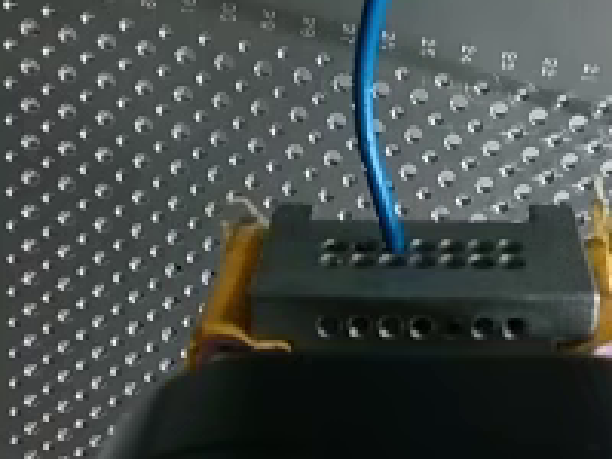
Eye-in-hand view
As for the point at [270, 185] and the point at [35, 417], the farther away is the point at [35, 417].
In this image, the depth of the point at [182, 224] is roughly 51 cm.
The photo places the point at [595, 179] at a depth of 45 cm.
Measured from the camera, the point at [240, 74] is 47 cm away.
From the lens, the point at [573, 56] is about 43 cm away.
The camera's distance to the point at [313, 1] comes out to 45 cm.
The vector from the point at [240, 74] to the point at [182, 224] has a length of 9 cm.
